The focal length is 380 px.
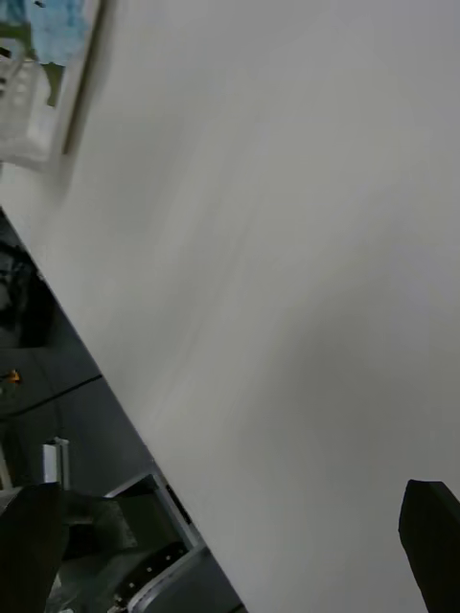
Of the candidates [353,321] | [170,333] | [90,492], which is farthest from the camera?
[90,492]

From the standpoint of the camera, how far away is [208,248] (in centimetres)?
41.6

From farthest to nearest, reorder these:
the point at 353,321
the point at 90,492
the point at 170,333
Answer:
the point at 90,492
the point at 170,333
the point at 353,321

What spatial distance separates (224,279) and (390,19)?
0.833 ft

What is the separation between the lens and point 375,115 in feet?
0.945

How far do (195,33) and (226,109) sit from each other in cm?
12.6

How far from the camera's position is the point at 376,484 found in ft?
0.917

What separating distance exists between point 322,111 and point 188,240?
19.6 centimetres

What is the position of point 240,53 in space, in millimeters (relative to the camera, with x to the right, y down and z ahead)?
(16, -268, 392)

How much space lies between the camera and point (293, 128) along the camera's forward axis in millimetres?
341

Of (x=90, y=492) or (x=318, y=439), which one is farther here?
(x=90, y=492)

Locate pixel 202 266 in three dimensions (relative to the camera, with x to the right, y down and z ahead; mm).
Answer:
(-25, -46, 422)

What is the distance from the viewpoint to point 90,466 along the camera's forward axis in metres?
2.192

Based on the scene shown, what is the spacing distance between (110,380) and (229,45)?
45.6 centimetres

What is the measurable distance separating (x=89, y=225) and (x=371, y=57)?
478 mm

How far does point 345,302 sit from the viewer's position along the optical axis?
301mm

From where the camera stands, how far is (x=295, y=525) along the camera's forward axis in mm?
327

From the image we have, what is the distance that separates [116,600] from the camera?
0.607 meters

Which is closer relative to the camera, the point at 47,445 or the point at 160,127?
the point at 160,127

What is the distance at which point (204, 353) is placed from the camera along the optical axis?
1.363 ft

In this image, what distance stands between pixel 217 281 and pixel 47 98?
0.622m

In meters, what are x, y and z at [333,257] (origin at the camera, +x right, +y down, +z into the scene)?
(0.089, -0.042, 0.310)

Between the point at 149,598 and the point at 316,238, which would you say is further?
the point at 149,598
